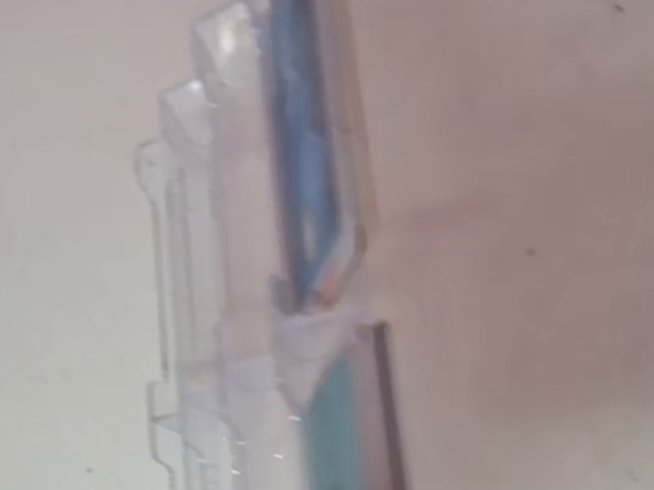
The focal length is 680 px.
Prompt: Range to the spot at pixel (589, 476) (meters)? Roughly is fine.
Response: The depth is 0.21 meters.

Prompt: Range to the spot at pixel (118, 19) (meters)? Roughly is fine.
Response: The depth is 0.34 meters.

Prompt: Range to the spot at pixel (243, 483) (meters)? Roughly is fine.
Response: The depth is 0.24 meters.

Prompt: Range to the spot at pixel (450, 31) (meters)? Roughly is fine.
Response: The depth is 0.27 meters.

